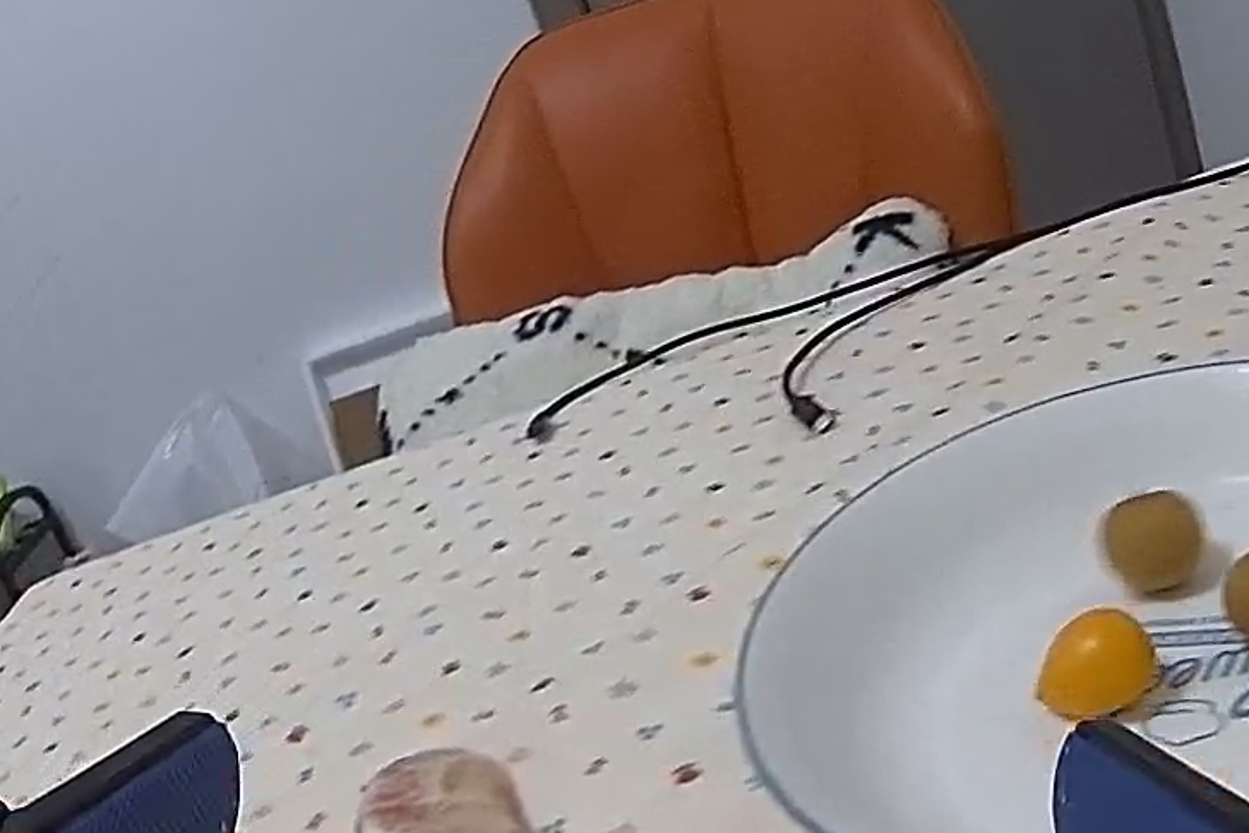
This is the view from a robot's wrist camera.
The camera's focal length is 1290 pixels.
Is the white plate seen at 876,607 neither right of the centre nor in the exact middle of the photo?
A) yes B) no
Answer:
B
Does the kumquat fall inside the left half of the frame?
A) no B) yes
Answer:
A
